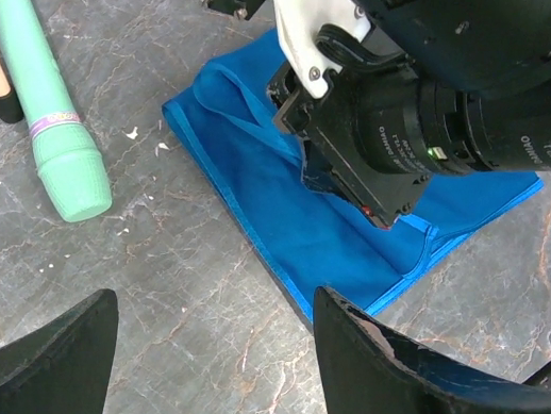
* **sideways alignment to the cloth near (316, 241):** 8 cm to the right.
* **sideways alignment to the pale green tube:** 10 cm to the left.
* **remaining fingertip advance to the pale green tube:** 16 cm.
